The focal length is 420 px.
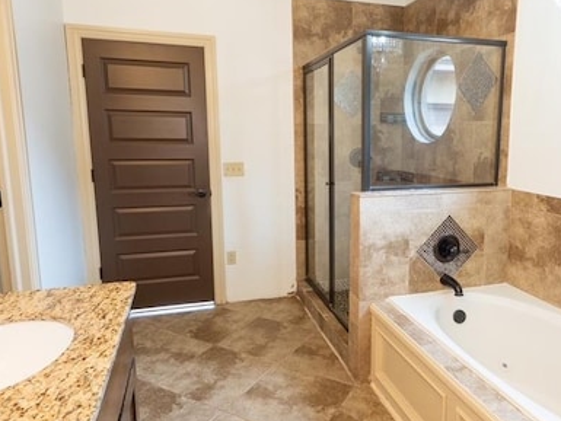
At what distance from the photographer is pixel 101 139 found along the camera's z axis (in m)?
2.96

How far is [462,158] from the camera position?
2.54 m

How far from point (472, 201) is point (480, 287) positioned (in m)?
0.51

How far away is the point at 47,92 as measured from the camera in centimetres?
239

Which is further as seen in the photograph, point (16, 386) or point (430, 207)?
point (430, 207)

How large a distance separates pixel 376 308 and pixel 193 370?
1.12 m

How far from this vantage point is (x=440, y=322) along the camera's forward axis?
7.21 feet

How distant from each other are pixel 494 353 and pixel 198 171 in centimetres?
225

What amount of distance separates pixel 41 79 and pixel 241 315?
6.59ft

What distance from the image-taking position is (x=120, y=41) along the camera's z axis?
292cm

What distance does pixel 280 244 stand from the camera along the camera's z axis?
3427 millimetres

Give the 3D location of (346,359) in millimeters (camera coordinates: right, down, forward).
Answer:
(384, 874, 2442)

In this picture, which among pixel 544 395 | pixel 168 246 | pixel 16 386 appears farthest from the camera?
pixel 168 246

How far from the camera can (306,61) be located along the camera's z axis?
329 cm

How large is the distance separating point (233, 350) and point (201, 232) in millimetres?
986

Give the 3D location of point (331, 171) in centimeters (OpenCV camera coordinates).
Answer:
(36, -27, 297)

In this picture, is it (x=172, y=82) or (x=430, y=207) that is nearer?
(x=430, y=207)

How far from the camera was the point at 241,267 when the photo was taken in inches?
133

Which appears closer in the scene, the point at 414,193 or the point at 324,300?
the point at 414,193

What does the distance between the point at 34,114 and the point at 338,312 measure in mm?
2106

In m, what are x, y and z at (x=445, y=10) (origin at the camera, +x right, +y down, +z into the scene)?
(1.13, -1.37, 2.94)

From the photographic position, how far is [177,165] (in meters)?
3.12

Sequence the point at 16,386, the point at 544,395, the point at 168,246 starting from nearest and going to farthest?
the point at 16,386
the point at 544,395
the point at 168,246
